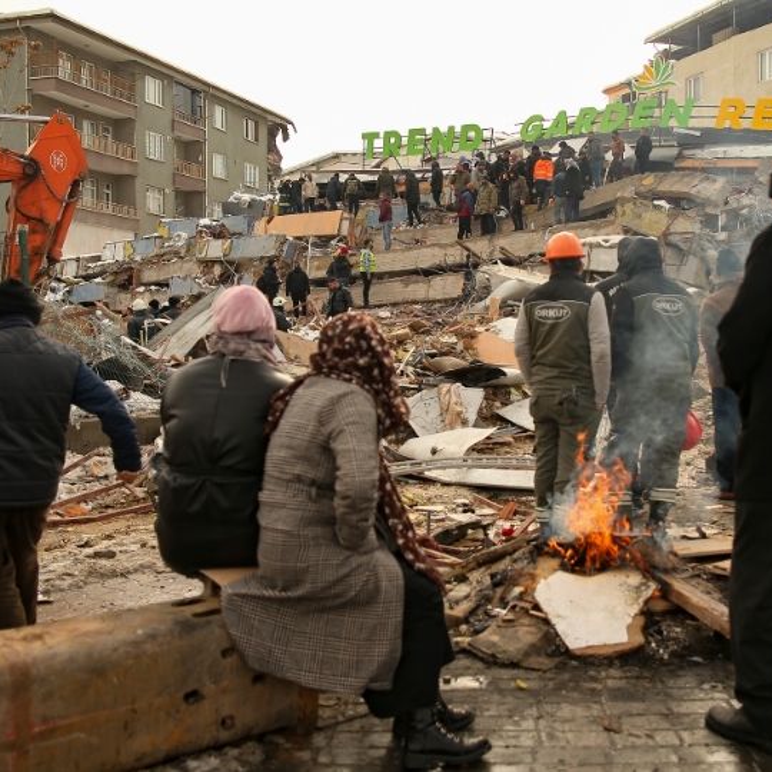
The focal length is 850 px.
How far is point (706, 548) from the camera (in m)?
5.13
